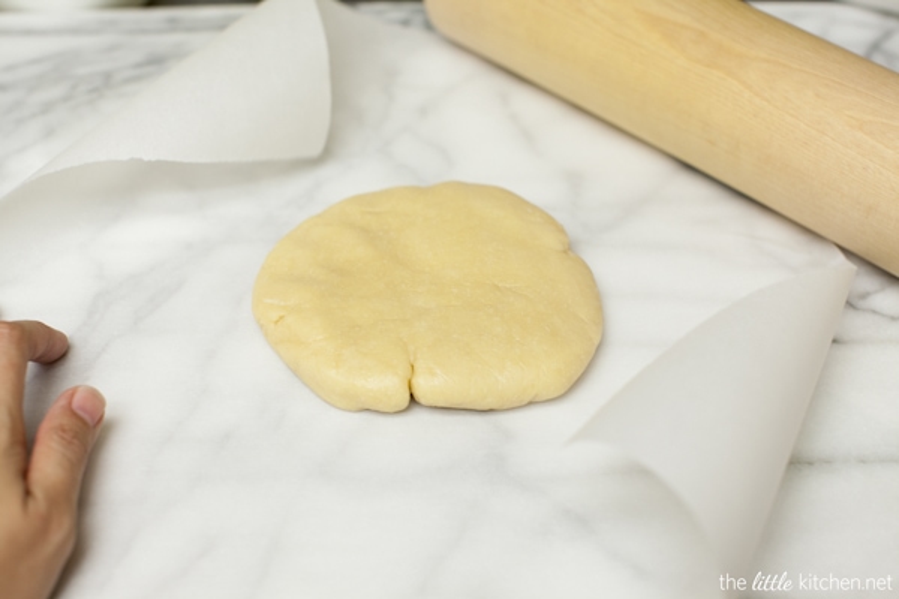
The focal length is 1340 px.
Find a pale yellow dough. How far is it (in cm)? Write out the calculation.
Location: (430, 300)
Edge pixels: (253, 294), (598, 306)
Size in the image = √((598 − 253)² + (306 − 294)²) = 345 px
Actual size ≈ 14.0 cm
Depth = focal length × actual size / size in the image = 1340 × 14.0 / 345 = 54.4 cm
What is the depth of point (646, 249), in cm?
60.2
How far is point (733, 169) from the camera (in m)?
0.613
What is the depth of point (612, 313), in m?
0.568
